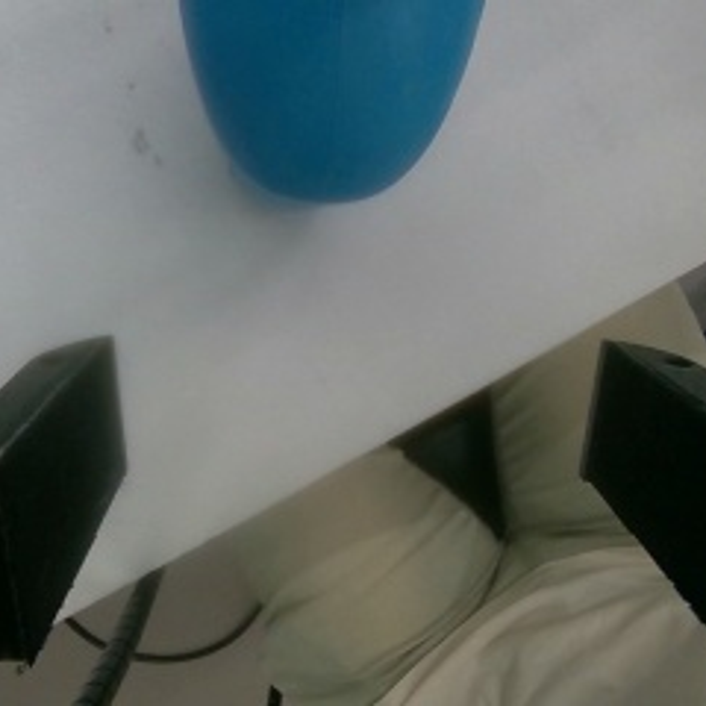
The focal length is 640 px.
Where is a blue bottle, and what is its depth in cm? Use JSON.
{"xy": [327, 75], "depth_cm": 9.6}
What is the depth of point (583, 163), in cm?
26.5
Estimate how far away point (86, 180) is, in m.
0.255
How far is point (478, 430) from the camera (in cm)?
50.4
